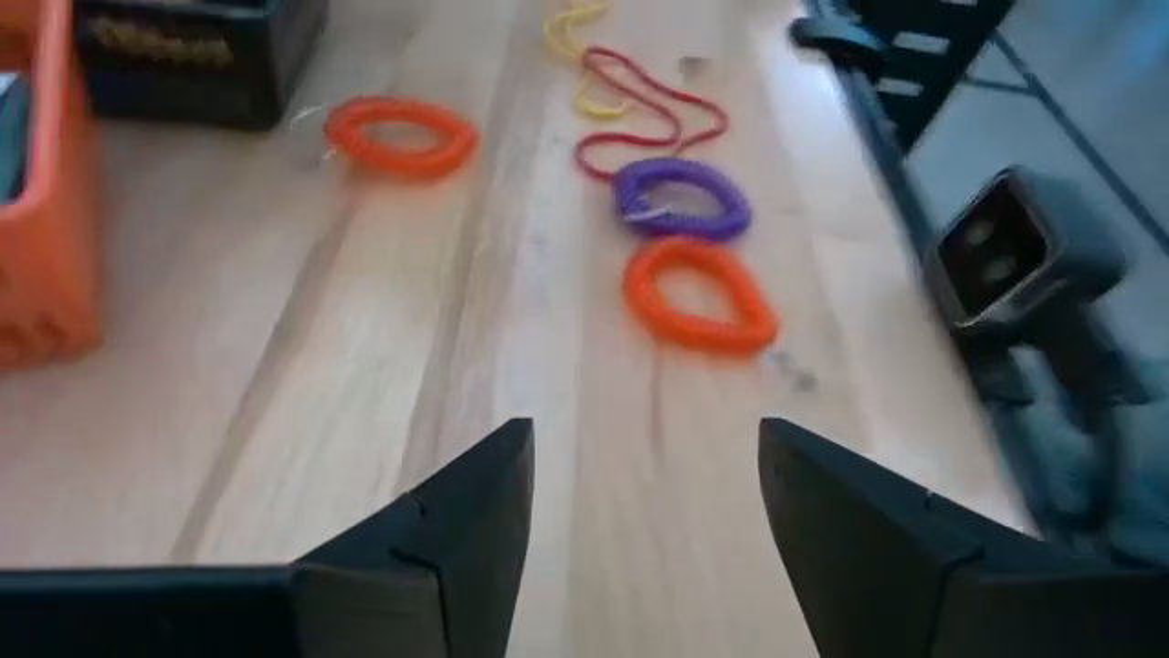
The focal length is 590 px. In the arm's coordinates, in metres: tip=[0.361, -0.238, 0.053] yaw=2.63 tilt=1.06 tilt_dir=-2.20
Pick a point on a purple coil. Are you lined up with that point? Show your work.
Purple coil: at (643, 174)
Spot straight below the gripper: (585, 547)
Gap right in the picture ≈ 0.021 m
Gap up in the picture ≈ 0.151 m
Picture right, in the arm's axes = (cos(yaw), sin(yaw)) = (cos(2.63), sin(2.63)) = (-0.872, 0.490)
Picture up, in the arm's axes = (-sin(yaw), cos(yaw)) = (-0.490, -0.872)
Move = gap right × picture right + gap up × picture up = 0.021 × (-0.872, 0.490) + 0.151 × (-0.490, -0.872) = (-0.092, -0.121) m
Target = tip + move = (0.361, -0.238) + (-0.092, -0.121) = (0.269, -0.359) m
Distance to move = √((-0.092)² + (-0.121)²) = 0.152 m
Lined up (within 0.02 m)? 0.152 ≥ 0.02, so no
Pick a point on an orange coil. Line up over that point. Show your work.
Orange coil: at (716, 337)
Spot straight below the gripper: (585, 547)
Gap right in the picture ≈ 0.042 m
Gap up in the picture ≈ 0.070 m
Picture right, in the arm's axes = (cos(yaw), sin(yaw)) = (cos(2.63), sin(2.63)) = (-0.872, 0.490)
Picture up, in the arm's axes = (-sin(yaw), cos(yaw)) = (-0.490, -0.872)
Move = gap right × picture right + gap up × picture up = 0.042 × (-0.872, 0.490) + 0.070 × (-0.490, -0.872) = (-0.071, -0.040) m
Target = tip + move = (0.361, -0.238) + (-0.071, -0.040) = (0.290, -0.278) m
Distance to move = √((-0.071)² + (-0.040)²) = 0.081 m
Already lined up (within 0.02 m)? 0.081 ≥ 0.02, so no
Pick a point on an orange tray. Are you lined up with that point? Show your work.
Orange tray: at (50, 307)
Spot straight below the gripper: (585, 547)
Gap right in the picture ≈ -0.142 m
Gap up in the picture ≈ 0.045 m
Picture right, in the arm's axes = (cos(yaw), sin(yaw)) = (cos(2.63), sin(2.63)) = (-0.872, 0.490)
Picture up, in the arm's axes = (-sin(yaw), cos(yaw)) = (-0.490, -0.872)
Move = gap right × picture right + gap up × picture up = -0.142 × (-0.872, 0.490) + 0.045 × (-0.490, -0.872) = (0.102, -0.109) m
Target = tip + move = (0.361, -0.238) + (0.102, -0.109) = (0.463, -0.347) m
Distance to move = √(0.102² + (-0.109)²) = 0.149 m
Lined up (within 0.02 m)? 0.149 ≥ 0.02, so no
